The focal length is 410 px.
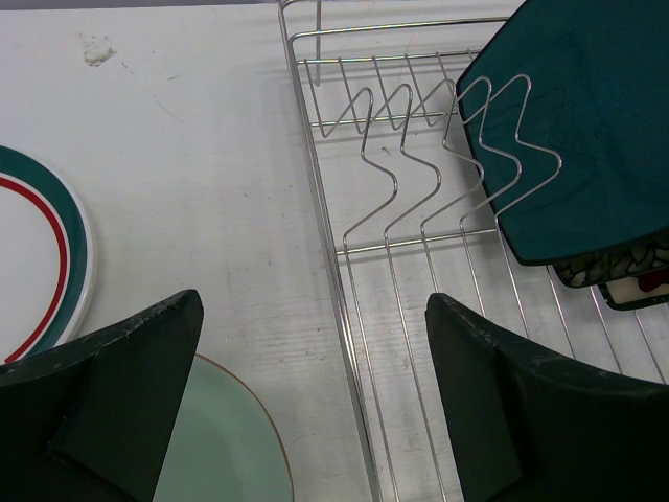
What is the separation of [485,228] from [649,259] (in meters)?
0.12

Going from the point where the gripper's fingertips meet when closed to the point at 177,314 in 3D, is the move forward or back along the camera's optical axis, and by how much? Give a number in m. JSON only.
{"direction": "back", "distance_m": 0.022}

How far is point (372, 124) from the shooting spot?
361 millimetres

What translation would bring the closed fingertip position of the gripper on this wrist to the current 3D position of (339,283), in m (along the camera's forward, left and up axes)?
(0.162, -0.015, -0.005)

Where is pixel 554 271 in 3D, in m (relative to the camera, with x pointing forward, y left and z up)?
(0.333, -0.186, -0.013)

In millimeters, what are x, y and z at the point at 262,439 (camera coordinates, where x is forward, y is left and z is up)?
(262, 41, -119)

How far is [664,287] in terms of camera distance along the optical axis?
0.27m

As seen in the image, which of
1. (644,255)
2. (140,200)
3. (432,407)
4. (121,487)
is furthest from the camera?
(140,200)

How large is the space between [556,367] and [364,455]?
0.773ft

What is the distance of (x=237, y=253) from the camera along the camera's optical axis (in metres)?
0.32

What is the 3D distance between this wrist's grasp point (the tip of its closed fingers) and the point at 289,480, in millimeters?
163

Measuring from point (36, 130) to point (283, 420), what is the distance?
0.997 feet

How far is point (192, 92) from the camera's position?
356 millimetres

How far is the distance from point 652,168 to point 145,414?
26.9 centimetres

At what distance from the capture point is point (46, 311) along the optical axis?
278mm

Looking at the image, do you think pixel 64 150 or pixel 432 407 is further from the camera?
pixel 64 150

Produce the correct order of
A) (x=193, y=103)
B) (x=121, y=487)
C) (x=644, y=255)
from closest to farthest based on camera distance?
(x=121, y=487) < (x=644, y=255) < (x=193, y=103)

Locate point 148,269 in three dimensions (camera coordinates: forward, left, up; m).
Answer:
(0.306, 0.133, -0.011)

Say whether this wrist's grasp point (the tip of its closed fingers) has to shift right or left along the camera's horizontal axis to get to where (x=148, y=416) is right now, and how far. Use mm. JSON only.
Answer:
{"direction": "left", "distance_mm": 42}

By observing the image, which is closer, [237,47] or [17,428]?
[17,428]

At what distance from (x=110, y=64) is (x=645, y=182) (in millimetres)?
410

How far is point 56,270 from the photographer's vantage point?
0.938ft

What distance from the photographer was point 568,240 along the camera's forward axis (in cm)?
26.5

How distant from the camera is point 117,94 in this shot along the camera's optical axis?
348 millimetres

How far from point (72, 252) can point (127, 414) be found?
23.2 cm

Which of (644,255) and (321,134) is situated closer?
(644,255)

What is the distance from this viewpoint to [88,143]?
332 millimetres
